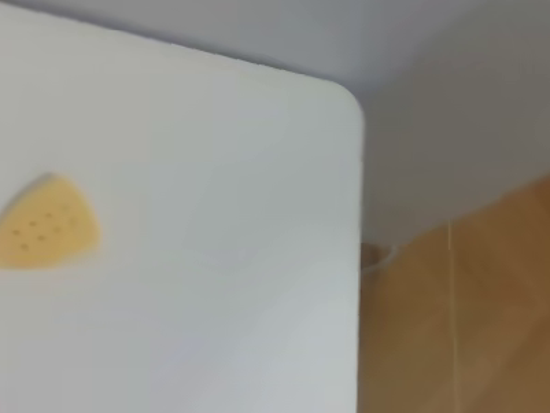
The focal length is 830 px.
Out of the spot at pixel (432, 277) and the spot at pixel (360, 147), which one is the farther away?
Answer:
spot at pixel (432, 277)
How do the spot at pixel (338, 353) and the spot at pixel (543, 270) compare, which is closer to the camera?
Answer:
spot at pixel (338, 353)
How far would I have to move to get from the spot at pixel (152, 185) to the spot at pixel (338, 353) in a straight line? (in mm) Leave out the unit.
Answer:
170
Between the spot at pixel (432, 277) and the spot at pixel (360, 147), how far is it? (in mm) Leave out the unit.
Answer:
932
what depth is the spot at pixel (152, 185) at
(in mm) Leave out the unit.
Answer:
564
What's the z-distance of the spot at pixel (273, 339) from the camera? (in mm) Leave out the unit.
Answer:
558
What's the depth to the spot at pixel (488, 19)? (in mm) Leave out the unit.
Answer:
561
